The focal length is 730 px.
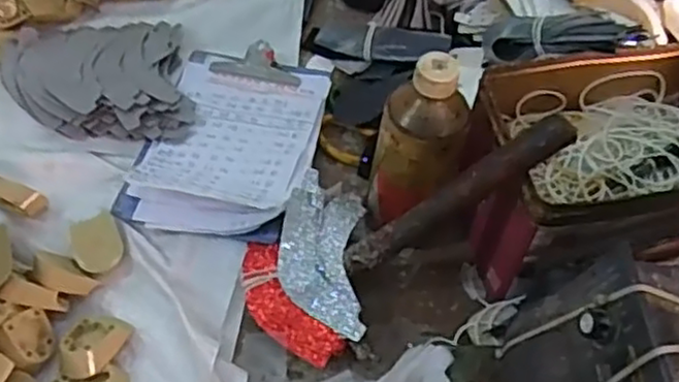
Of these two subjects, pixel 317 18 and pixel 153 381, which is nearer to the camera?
pixel 153 381

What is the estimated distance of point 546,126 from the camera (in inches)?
19.16

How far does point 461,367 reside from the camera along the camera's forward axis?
0.503m

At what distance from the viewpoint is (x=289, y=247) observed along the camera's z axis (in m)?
0.592

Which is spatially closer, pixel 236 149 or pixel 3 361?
pixel 3 361

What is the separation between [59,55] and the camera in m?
0.722

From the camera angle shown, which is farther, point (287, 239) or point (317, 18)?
point (317, 18)

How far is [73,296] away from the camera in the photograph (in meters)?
0.578

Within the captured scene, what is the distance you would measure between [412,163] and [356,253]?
8.6 cm

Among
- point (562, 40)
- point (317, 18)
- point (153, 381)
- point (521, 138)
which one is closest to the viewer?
point (521, 138)

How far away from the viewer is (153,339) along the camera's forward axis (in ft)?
1.866

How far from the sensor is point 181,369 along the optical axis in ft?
1.819

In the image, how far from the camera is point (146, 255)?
611 mm

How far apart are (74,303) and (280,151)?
219 millimetres

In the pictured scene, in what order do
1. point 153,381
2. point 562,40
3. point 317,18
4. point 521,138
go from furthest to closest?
point 317,18 → point 562,40 → point 153,381 → point 521,138

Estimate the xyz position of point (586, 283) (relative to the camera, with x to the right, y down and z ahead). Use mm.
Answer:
(136, 51, 399)

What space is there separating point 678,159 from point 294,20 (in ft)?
1.367

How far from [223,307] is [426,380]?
18.7 cm

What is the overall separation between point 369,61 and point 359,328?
301 millimetres

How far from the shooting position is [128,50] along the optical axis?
28.90 inches

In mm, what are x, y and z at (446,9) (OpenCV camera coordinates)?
(117, -198, 793)

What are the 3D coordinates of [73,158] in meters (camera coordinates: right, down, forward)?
(-0.243, -0.030, 0.665)

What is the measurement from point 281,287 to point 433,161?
0.159 meters
